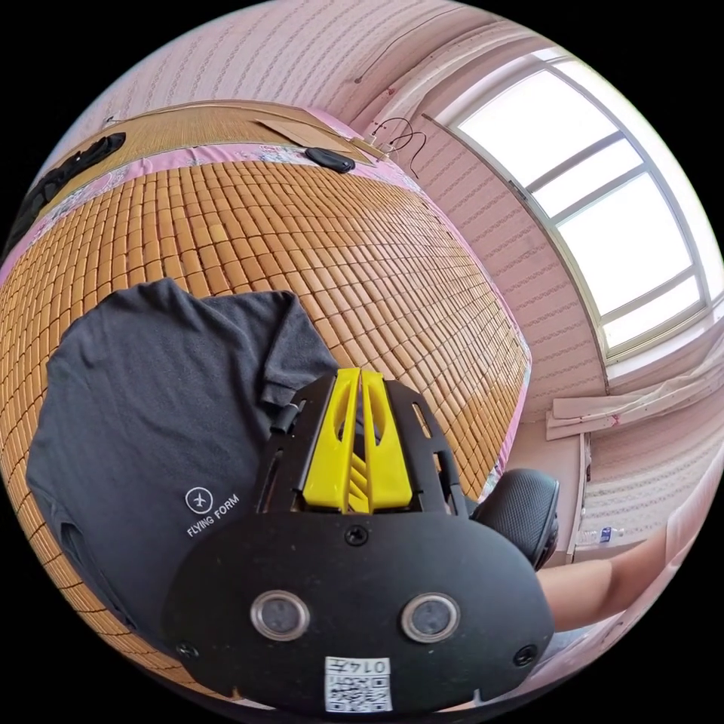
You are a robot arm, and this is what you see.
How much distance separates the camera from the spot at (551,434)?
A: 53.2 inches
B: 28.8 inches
A
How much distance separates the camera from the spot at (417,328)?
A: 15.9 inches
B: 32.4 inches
A
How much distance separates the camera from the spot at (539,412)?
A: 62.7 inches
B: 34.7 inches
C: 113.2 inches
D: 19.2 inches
A
